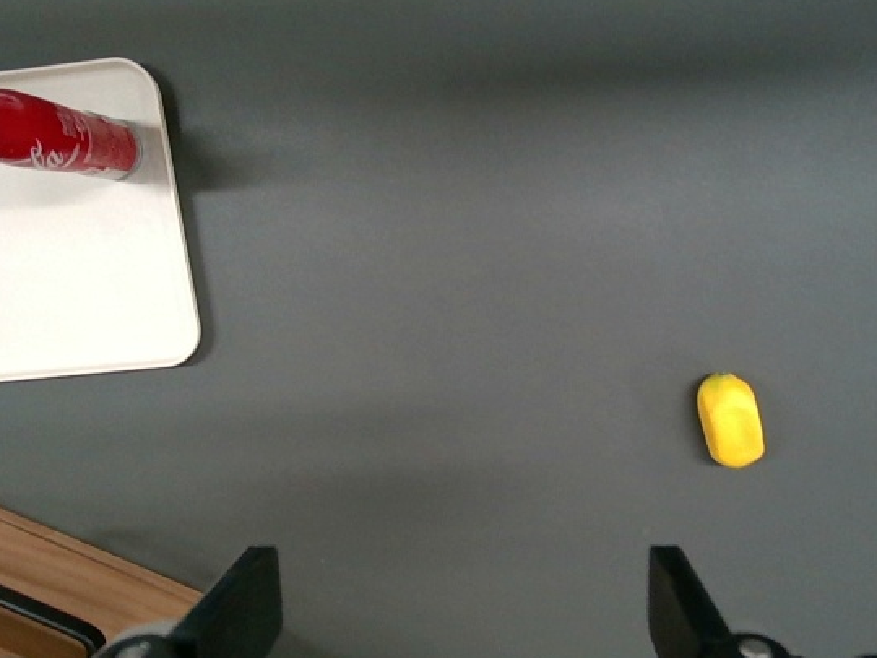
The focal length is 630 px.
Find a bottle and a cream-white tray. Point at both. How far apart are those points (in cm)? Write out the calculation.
Bottle: at (21, 130), depth ≈ 42.8 cm
Cream-white tray: at (78, 260), depth ≈ 56.5 cm
Gap across the image ≈ 8.9 cm
Depth gap = 56.5 − 42.8 = 13.7 cm
Distance = √(gap across the image² + depth gap²) = √(8.9² + 13.7²) = 16.3 cm
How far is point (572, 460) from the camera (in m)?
0.572
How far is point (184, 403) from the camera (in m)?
0.582
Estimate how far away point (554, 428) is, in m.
0.568
